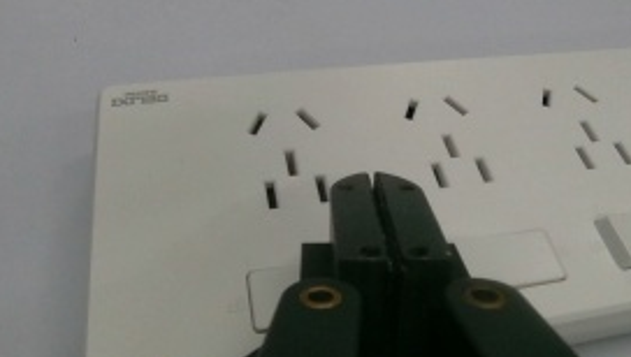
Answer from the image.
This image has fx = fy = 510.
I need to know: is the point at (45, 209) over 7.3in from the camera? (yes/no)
no
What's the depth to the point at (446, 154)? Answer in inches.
5.4in
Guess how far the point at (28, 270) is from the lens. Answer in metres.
0.134m
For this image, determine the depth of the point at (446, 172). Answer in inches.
5.2in
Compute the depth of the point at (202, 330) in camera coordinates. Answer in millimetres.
104mm
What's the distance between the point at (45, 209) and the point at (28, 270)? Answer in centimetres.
1.9cm
